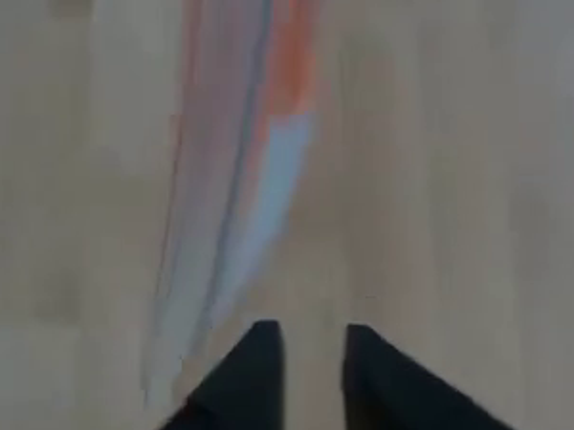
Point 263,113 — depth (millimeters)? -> 319 mm
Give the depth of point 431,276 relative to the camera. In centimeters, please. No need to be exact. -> 31 cm
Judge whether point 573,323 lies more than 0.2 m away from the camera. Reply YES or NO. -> YES
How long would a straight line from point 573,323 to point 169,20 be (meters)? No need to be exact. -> 0.26 m
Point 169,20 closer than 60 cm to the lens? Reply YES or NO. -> YES
